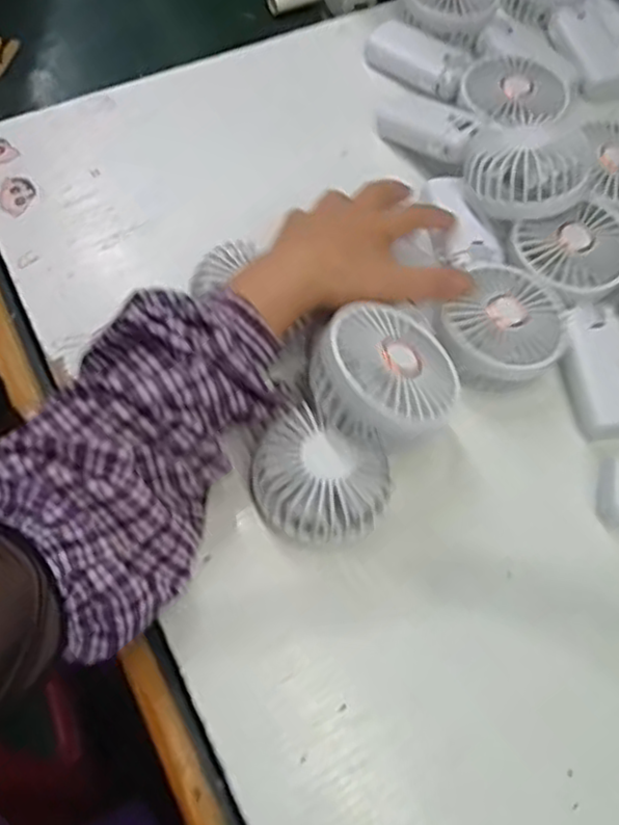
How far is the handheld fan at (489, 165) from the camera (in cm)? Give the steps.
Edge pixels: (376, 130), (593, 166)
Real span ≈ 16.7 cm
Apparent span = √((593 − 376)² + (166 − 130)²) = 220 px
Focal length ≈ 740 px
Distance = focal length × real span / apparent span = 740 × 16.7 / 220 = 56.2 cm
